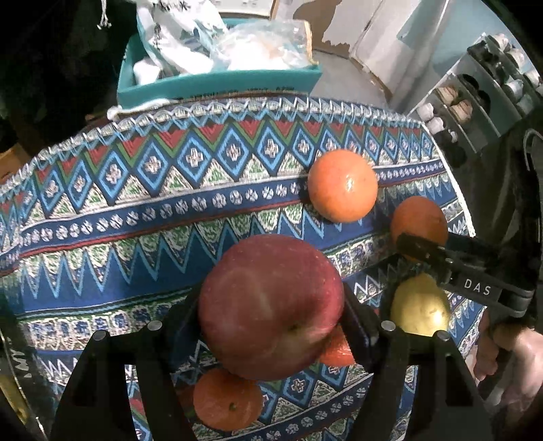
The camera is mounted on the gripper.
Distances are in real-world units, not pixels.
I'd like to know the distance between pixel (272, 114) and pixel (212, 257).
14.7 cm

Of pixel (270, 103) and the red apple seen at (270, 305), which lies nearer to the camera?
the red apple seen at (270, 305)

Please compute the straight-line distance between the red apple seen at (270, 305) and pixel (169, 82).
30.7 cm

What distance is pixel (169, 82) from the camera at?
21.3 cm

